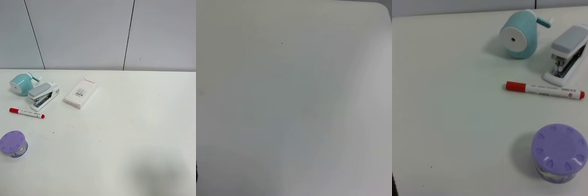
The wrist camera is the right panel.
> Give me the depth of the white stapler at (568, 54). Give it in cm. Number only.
43
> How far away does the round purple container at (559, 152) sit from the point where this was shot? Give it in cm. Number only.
34
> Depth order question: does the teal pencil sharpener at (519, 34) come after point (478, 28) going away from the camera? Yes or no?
no
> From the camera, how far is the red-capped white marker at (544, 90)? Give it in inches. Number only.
18
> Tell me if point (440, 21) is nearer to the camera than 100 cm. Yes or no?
yes
